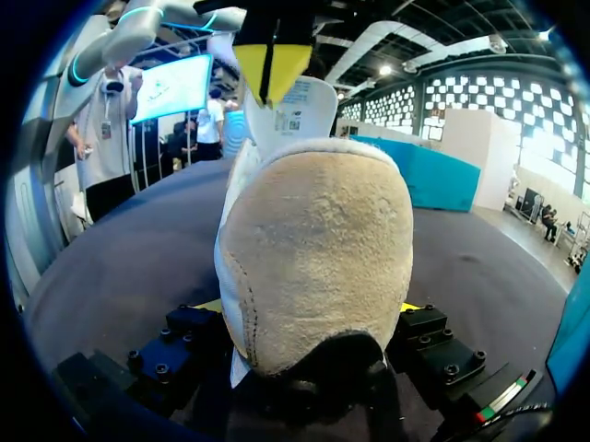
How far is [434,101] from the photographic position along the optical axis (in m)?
4.442

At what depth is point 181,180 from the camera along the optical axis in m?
0.470

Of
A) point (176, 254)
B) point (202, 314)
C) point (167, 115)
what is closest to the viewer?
point (202, 314)

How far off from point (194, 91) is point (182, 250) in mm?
2029

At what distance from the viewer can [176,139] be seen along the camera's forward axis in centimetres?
256.4

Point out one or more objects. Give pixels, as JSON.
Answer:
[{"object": "tongue", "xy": [309, 106]}]

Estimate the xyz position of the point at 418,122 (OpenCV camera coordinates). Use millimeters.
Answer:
(3902, -3638, 5298)

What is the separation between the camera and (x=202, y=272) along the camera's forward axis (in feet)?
0.535

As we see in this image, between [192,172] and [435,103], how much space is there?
7181mm

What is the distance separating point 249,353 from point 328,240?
0.053 meters

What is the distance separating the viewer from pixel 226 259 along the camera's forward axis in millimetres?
61

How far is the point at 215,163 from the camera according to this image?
0.727m

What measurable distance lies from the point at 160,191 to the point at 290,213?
0.485 meters

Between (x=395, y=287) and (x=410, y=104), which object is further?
(x=410, y=104)

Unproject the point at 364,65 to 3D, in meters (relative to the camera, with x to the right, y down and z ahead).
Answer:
(2.049, -5.811, 5.006)

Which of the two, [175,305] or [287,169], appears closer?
[287,169]

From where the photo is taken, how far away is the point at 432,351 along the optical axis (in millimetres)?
52

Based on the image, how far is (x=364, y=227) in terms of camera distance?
2.15 inches
